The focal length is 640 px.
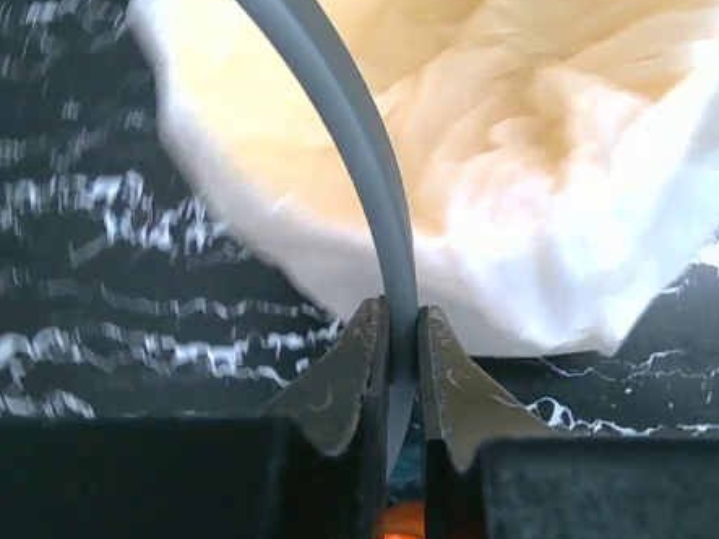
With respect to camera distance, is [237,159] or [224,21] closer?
[237,159]

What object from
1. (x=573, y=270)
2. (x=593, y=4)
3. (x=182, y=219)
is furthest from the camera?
(x=182, y=219)

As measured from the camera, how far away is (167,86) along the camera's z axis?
268mm

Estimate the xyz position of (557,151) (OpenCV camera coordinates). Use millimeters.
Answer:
(75, -45, 232)

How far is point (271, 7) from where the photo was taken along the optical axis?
10.2cm

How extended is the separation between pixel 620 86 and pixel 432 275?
106 millimetres

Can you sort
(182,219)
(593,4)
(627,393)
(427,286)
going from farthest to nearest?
(182,219) → (627,393) → (593,4) → (427,286)

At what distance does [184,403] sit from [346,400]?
0.465 m

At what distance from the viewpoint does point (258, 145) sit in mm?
277

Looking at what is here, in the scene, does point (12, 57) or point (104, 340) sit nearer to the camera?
point (104, 340)

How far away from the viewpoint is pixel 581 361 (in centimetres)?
44.8

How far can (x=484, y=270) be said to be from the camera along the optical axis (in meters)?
0.229

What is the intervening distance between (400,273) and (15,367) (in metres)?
0.538

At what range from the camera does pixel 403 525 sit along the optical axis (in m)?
0.397

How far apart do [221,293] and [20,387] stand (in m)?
0.199

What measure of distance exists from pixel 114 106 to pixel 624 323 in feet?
1.579

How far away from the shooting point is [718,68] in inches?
8.24

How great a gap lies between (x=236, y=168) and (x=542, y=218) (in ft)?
0.402

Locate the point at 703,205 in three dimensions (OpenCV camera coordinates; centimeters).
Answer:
(15.3, -2.8, 26.7)

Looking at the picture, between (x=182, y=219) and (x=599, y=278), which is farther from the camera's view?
(x=182, y=219)

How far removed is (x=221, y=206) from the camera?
0.936ft

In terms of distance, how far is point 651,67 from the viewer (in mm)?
232

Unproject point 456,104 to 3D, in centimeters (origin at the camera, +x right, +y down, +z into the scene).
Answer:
(6.2, -10.5, 39.6)
